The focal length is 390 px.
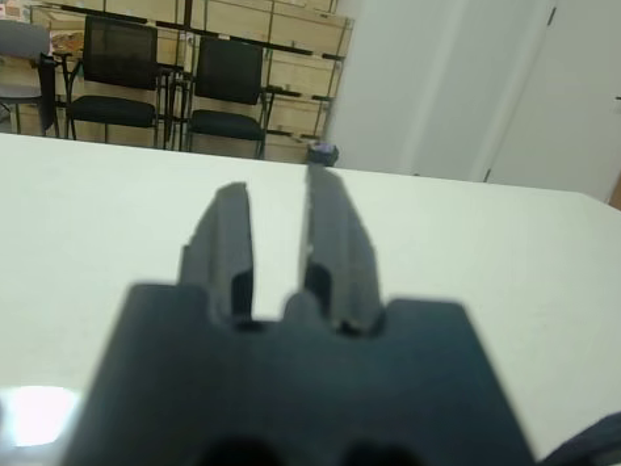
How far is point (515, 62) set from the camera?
251.3 cm

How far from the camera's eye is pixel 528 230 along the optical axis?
0.597m

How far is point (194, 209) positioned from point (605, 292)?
1.533 feet

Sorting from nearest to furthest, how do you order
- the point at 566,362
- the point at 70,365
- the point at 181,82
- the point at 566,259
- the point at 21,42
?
the point at 70,365 < the point at 566,362 < the point at 566,259 < the point at 21,42 < the point at 181,82

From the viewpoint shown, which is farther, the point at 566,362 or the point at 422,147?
the point at 422,147

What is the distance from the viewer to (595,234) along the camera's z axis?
0.642 meters

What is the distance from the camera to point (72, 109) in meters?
1.894

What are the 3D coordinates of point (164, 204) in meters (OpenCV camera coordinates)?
(-0.167, -0.033, 0.429)

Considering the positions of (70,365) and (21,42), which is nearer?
(70,365)

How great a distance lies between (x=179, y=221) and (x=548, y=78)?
2651 mm

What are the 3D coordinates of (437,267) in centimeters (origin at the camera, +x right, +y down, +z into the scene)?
(13.4, 3.6, 43.0)

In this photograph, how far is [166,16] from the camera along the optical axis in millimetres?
2267

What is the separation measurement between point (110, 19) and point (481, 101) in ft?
7.536

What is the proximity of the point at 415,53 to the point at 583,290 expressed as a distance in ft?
7.712

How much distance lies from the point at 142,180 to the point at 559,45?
266.5 centimetres

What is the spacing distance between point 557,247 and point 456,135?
2308 millimetres

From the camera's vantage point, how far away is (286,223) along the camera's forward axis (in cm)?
44.7

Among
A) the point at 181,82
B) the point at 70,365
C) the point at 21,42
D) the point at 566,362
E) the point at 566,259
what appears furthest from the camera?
the point at 181,82

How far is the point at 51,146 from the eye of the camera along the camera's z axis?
20.53 inches

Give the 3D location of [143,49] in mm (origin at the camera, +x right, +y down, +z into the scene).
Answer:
(-948, -1050, 2094)

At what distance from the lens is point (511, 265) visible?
18.50 inches

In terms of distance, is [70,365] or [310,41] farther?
[310,41]

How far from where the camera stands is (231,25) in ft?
7.560
